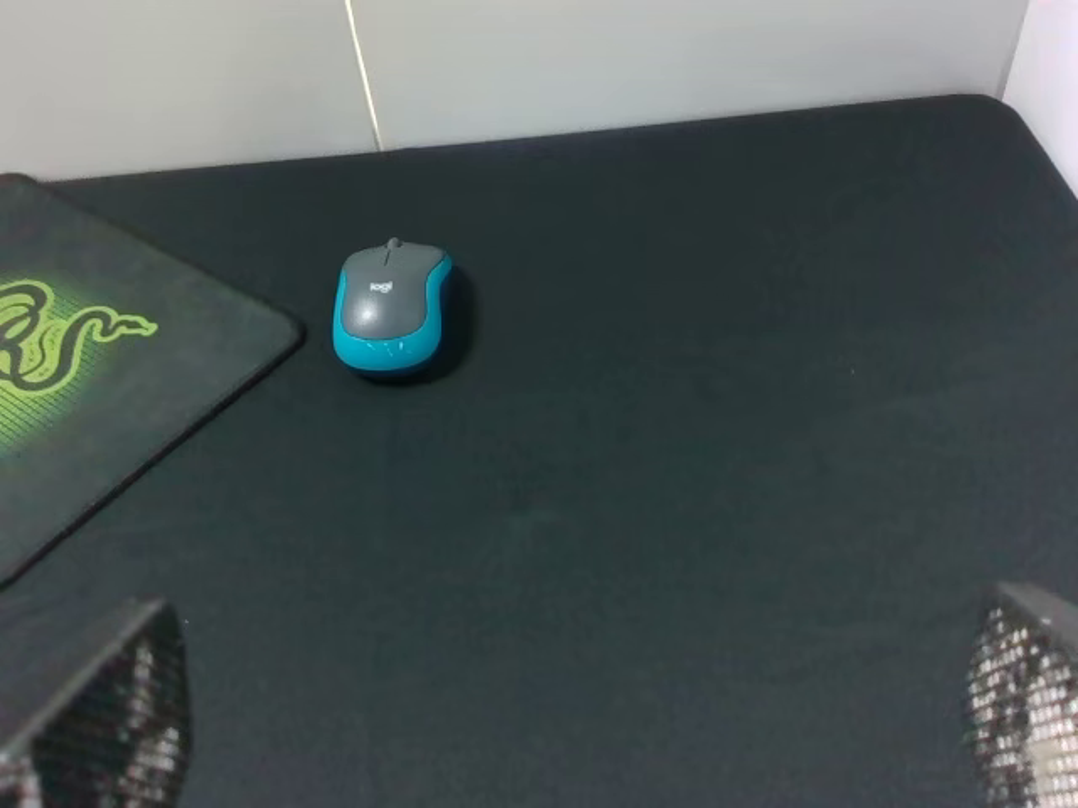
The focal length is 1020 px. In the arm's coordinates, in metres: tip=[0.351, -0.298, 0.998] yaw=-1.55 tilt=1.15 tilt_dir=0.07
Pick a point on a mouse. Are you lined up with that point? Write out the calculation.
Mouse: at (389, 305)
Where the gripper would land if lowered straight down: below the image
Offset right in the image ≈ -0.086 m
Offset up in the image ≈ 0.315 m
Image right, in the arm's axes = (cos(yaw), sin(yaw)) = (cos(-1.55), sin(-1.55)) = (0.021, -1.000)
Image up, in the arm's axes = (-sin(yaw), cos(yaw)) = (1.000, 0.021)
Move = offset right × image right + offset up × image up = -0.086 × (0.021, -1.000) + 0.315 × (1.000, 0.021) = (0.313, 0.093) m
Goal = tip + move = (0.351, -0.298) + (0.313, 0.093) = (0.664, -0.205) m
Length of the move = √(0.313² + 0.093²) = 0.327 m
Lined up (within 0.02 m)? 0.327 ≥ 0.02, so no
